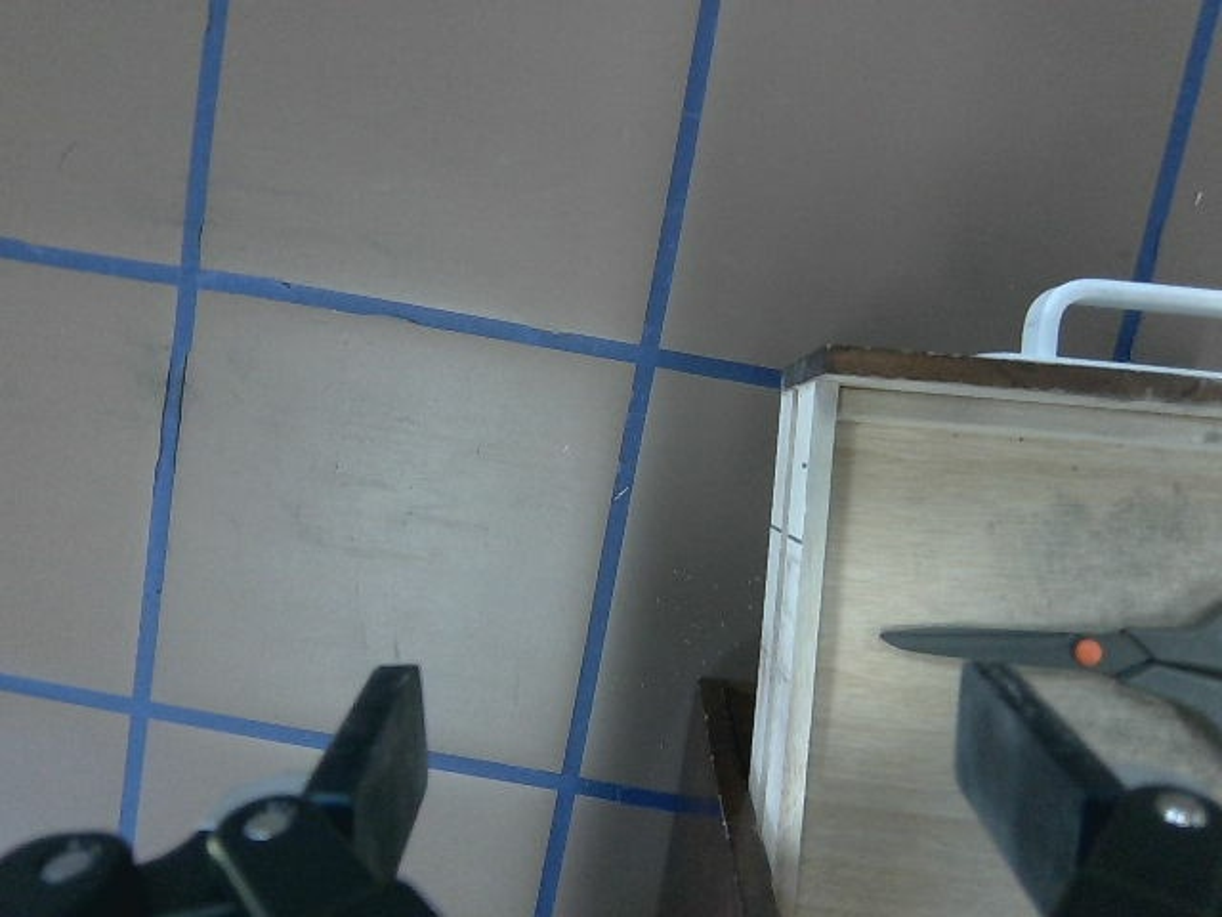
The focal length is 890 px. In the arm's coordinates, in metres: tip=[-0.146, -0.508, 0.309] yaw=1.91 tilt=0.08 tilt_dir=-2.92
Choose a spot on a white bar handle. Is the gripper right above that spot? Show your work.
White bar handle: pixel (1104, 295)
Where the gripper would land: (656, 457)
Error right in the picture ≈ 0.172 m
Error up in the picture ≈ 0.075 m
Picture right, in the arm's axes = (cos(yaw), sin(yaw)) = (cos(1.91), sin(1.91)) = (-0.333, 0.943)
Picture up, in the arm's axes = (-sin(yaw), cos(yaw)) = (-0.943, -0.333)
Move = error right × picture right + error up × picture up = 0.172 × (-0.333, 0.943) + 0.075 × (-0.943, -0.333) = (-0.128, 0.137) m
New position = tip + move = (-0.146, -0.508) + (-0.128, 0.137) = (-0.274, -0.371) m
Length of the move = √((-0.128)² + 0.137²) = 0.187 m
Lined up (within 0.02 m)? 0.187 ≥ 0.02, so no
